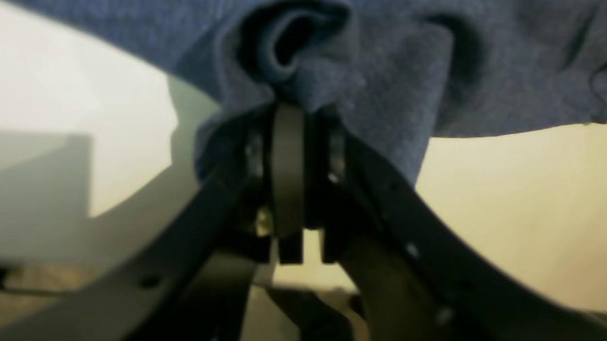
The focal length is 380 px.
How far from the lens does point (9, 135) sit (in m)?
0.110

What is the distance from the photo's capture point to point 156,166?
128 millimetres

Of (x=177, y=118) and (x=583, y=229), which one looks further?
(x=583, y=229)

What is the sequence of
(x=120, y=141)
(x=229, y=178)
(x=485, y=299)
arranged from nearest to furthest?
1. (x=485, y=299)
2. (x=229, y=178)
3. (x=120, y=141)

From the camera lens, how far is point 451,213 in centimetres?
17.0

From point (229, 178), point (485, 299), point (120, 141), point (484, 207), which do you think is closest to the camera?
point (485, 299)

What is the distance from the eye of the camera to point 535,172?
0.186m

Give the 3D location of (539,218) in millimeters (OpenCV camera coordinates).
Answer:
(129, 26, 199)

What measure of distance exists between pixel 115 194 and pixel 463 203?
143mm

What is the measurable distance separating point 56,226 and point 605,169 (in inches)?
10.63

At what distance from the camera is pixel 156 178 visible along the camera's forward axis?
0.129 metres

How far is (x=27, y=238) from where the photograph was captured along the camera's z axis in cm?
11.9

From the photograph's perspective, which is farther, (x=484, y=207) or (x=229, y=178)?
(x=484, y=207)

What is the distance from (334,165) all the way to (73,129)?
0.264 feet

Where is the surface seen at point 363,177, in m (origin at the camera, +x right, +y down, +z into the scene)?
(0.014, 0.002, 0.084)

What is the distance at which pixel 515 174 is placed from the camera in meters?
0.180

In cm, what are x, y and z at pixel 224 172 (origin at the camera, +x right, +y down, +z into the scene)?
(-1.8, 0.0, 8.7)

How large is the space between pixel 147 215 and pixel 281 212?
0.195ft

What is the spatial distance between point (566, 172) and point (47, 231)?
0.235 m

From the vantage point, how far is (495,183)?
6.96 inches

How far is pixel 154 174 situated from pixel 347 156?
0.070 meters

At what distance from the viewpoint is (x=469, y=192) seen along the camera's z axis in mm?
172

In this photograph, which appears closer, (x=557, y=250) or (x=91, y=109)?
(x=91, y=109)
